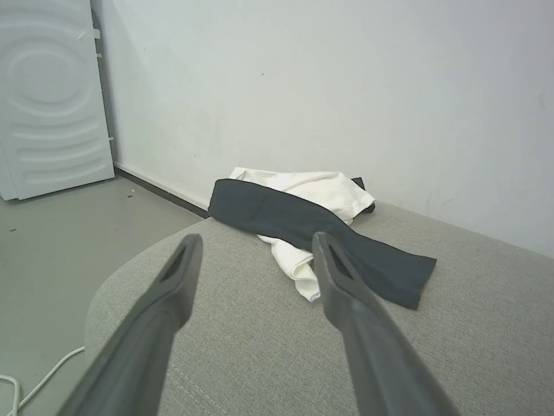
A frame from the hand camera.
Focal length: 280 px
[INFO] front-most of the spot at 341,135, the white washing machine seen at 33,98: the spot at 341,135
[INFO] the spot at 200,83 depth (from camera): 92.7 cm
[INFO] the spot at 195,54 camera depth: 89.0 cm
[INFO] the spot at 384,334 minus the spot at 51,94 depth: -98.2 cm
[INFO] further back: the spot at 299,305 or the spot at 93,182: the spot at 93,182
